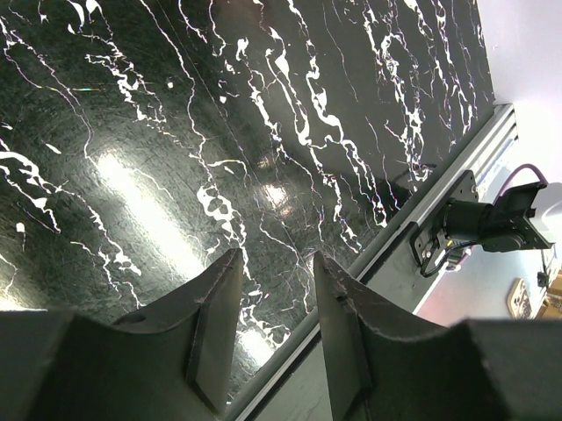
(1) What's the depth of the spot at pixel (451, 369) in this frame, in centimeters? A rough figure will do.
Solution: 4 centimeters
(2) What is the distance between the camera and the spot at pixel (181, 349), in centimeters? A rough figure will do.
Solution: 6 centimeters
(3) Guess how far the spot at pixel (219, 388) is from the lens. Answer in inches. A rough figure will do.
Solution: 4 inches
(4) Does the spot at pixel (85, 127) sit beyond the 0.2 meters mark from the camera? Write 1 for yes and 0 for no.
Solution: 1
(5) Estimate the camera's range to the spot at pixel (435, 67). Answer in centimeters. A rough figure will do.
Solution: 51 centimeters
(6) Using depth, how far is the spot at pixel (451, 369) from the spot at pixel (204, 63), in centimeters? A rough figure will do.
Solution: 32 centimeters
